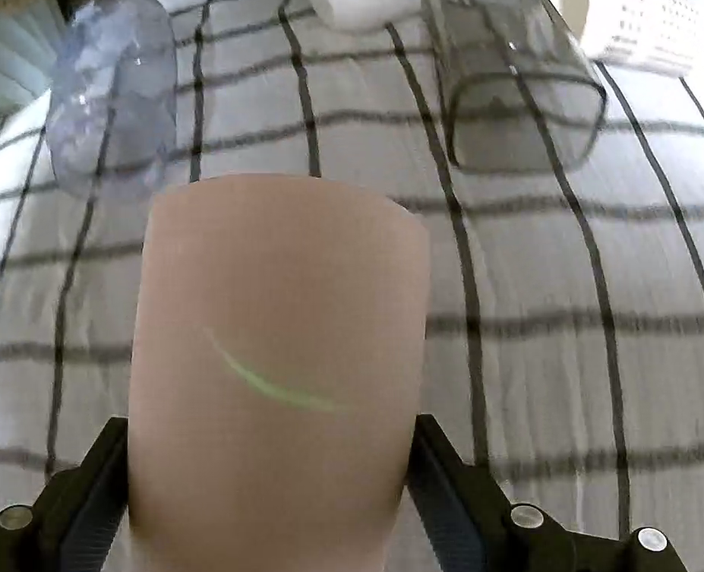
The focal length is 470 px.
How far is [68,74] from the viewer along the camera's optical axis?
0.584ft

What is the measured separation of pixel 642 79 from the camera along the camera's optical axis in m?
0.22

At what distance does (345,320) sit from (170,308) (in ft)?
0.11

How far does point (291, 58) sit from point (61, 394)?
21.7cm

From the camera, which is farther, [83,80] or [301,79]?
[301,79]

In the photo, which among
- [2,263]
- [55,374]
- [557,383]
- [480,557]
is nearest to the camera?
[480,557]

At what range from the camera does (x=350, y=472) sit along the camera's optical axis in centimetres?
8.4

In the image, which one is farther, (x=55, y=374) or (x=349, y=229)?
(x=55, y=374)

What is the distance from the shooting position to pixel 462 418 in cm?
16.0

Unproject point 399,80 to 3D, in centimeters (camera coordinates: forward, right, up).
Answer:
(22.9, 2.8, 10.7)

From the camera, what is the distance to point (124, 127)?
7.25 inches

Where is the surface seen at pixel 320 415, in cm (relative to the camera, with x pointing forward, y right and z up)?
(8.2, -0.5, -2.3)

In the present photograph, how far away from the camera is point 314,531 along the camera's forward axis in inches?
3.17

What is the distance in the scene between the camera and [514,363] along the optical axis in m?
0.17

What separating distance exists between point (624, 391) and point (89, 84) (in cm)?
25.7

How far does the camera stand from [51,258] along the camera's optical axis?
0.21 meters

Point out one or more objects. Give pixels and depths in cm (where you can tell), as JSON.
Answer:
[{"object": "dotted white cup", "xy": [636, 8]}, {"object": "clear bluish cup", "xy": [113, 99]}, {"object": "pink-beige cup", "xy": [274, 387], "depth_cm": 8.0}, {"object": "smoky clear cup", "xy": [513, 71]}, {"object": "checked cloth", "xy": [643, 351], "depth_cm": 16.1}]

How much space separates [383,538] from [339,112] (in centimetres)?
19.4
